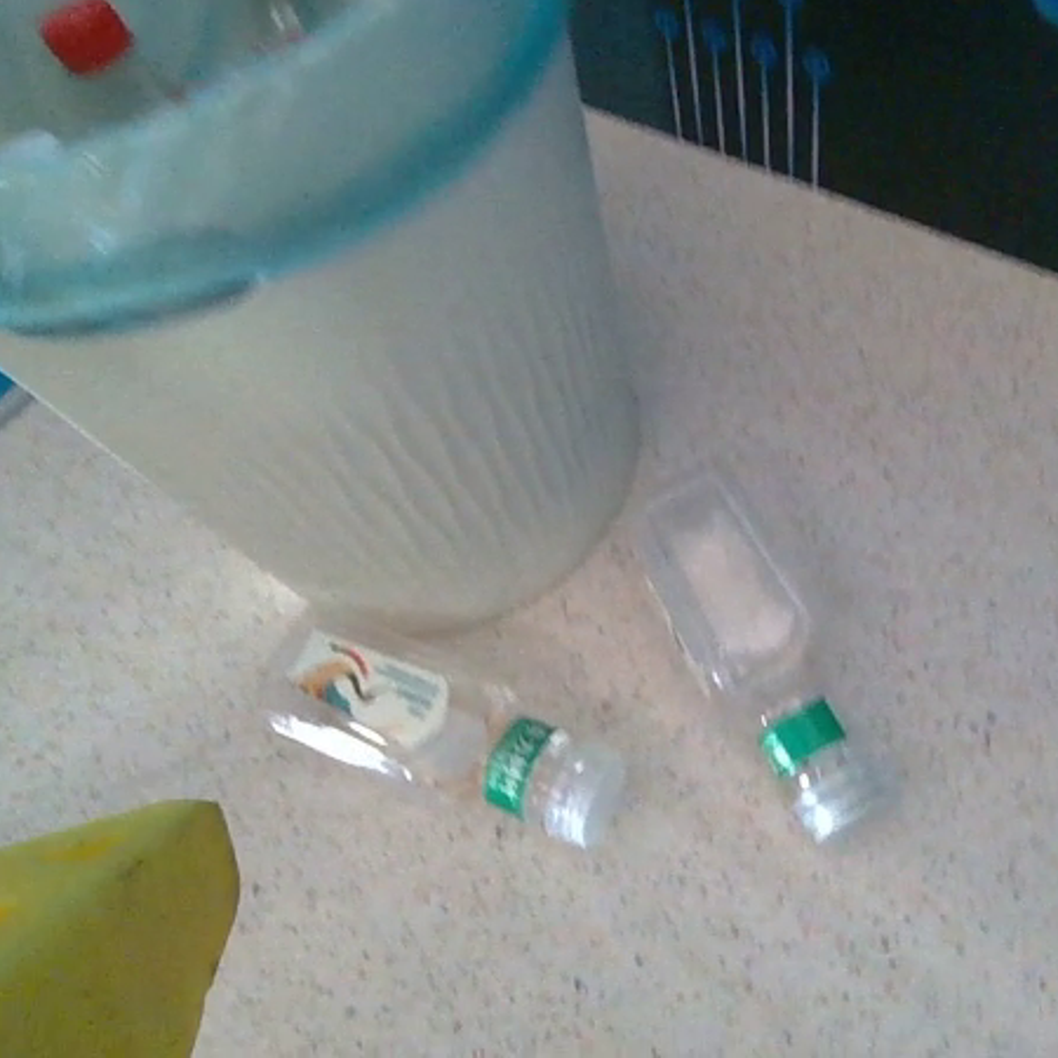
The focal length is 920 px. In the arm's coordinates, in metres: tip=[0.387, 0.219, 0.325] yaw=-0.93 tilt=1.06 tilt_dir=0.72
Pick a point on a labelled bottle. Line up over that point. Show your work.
Labelled bottle: pixel (440, 730)
Spot straight below the gripper: (766, 1052)
Gap right in the image ~ -0.122 m
Gap up in the image ~ 0.112 m
Image right, in the arm's axes = (cos(yaw), sin(yaw)) = (cos(-0.93), sin(-0.93)) = (0.598, -0.802)
Image up, in the arm's axes = (-sin(yaw), cos(yaw)) = (0.802, 0.598)
Move = gap right * image right + gap up * image up = -0.122 * (0.598, -0.802) + 0.112 * (0.802, 0.598) = (0.017, 0.165) m
Target = tip + move = (0.387, 0.219) + (0.017, 0.165) = (0.404, 0.384) m
Distance to move = sqrt(0.017**2 + 0.165**2) = 0.166 m
Lined up before the move (within 0.02 m)? 0.166 >= 0.02, so no
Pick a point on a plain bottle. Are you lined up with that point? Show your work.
Plain bottle: pixel (746, 624)
Spot straight below the gripper: (766, 1052)
Gap right in the image ~ 0.005 m (as if seen from straight overhead; perspective puts the point's pixel left of the landing spot)
Gap up in the image ~ 0.151 m
Image right, in the arm's axes = (cos(yaw), sin(yaw)) = (cos(-0.93), sin(-0.93)) = (0.598, -0.802)
Image up, in the arm's axes = (-sin(yaw), cos(yaw)) = (0.802, 0.598)
Move = gap right * image right + gap up * image up = 0.005 * (0.598, -0.802) + 0.151 * (0.802, 0.598) = (0.124, 0.086) m
Target = tip + move = (0.387, 0.219) + (0.124, 0.086) = (0.511, 0.305) m
Distance to move = sqrt(0.124**2 + 0.086**2) = 0.151 m
Lined up (within 0.02 m)? 0.151 >= 0.02, so no
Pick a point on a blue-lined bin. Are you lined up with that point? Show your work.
Blue-lined bin: pixel (351, 400)
Spot straight below the gripper: (766, 1052)
Gap right in the image ~ -0.115 m
Gap up in the image ~ 0.174 m
Image right, in the arm's axes = (cos(yaw), sin(yaw)) = (cos(-0.93), sin(-0.93)) = (0.598, -0.802)
Image up, in the arm's axes = (-sin(yaw), cos(yaw)) = (0.802, 0.598)
Move = gap right * image right + gap up * image up = -0.115 * (0.598, -0.802) + 0.174 * (0.802, 0.598) = (0.071, 0.196) m
Target = tip + move = (0.387, 0.219) + (0.071, 0.196) = (0.458, 0.415) m
Distance to move = sqrt(0.071**2 + 0.196**2) = 0.208 m
Lined up (within 0.02 m)? 0.208 >= 0.02, so no
